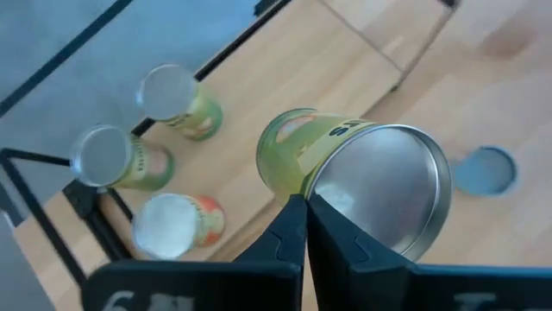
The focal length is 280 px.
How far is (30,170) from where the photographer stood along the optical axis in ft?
4.737

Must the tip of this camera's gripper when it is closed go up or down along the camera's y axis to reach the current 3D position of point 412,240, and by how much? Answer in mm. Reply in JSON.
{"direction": "down", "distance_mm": 19}

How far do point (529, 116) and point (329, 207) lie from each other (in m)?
0.459

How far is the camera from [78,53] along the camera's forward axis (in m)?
1.523

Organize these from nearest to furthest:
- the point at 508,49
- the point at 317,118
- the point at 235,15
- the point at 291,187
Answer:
the point at 291,187 < the point at 317,118 < the point at 508,49 < the point at 235,15

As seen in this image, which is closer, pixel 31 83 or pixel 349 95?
pixel 349 95

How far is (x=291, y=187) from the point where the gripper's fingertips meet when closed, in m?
0.011

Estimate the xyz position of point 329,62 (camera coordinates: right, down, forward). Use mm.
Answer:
(71, -134, 391)

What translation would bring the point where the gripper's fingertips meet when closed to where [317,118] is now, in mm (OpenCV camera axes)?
(9, -39, 28)

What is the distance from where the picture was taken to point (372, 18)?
0.444 metres

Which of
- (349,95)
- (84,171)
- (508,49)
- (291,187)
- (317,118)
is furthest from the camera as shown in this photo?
(508,49)

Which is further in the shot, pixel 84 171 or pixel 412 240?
pixel 84 171

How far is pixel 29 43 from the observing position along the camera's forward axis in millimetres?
1581

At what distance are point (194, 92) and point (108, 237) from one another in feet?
0.893

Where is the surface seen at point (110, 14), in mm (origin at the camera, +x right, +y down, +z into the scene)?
(-937, -806, 1544)

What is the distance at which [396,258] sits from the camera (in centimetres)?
6.0

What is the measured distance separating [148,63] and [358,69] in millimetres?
1378

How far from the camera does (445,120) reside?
1.324 ft

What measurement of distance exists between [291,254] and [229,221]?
0.321 m

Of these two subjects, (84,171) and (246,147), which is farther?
(246,147)

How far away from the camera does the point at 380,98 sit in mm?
378

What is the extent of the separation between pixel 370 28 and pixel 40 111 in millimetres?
1777

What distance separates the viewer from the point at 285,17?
411mm

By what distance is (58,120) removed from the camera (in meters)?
1.469

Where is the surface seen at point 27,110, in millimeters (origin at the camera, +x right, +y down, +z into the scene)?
(-1371, -264, 1507)

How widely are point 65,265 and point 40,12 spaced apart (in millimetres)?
1876

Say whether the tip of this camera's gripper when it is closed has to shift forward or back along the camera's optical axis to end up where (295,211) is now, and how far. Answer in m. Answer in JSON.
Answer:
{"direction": "back", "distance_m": 0.022}
